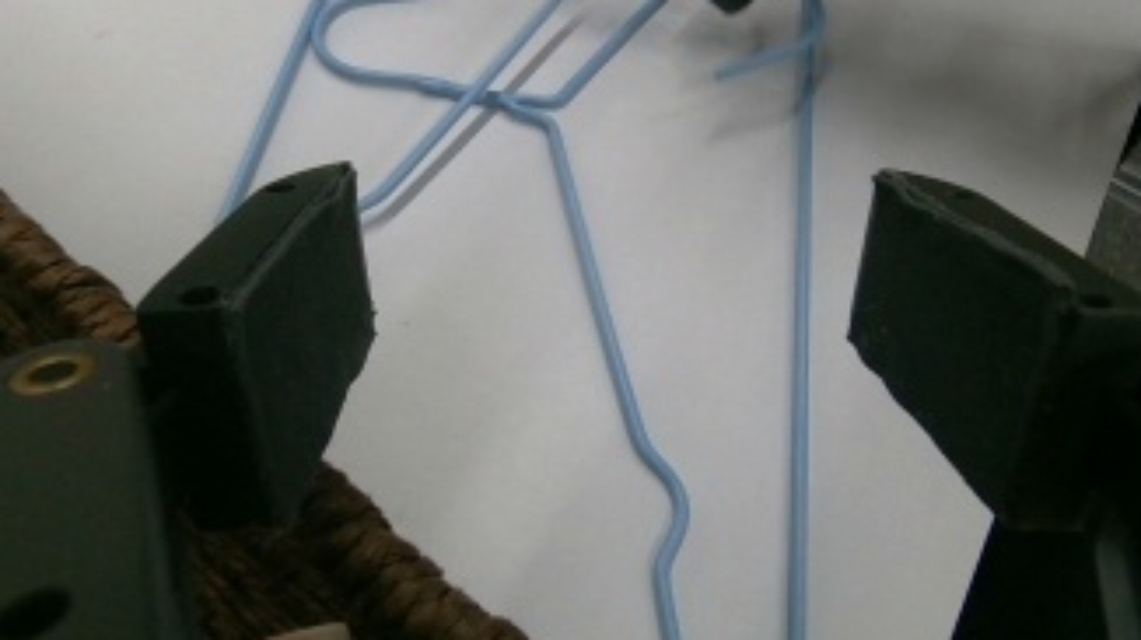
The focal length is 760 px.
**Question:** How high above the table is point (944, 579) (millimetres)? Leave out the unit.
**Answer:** 0

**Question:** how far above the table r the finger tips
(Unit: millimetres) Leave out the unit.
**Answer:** 128

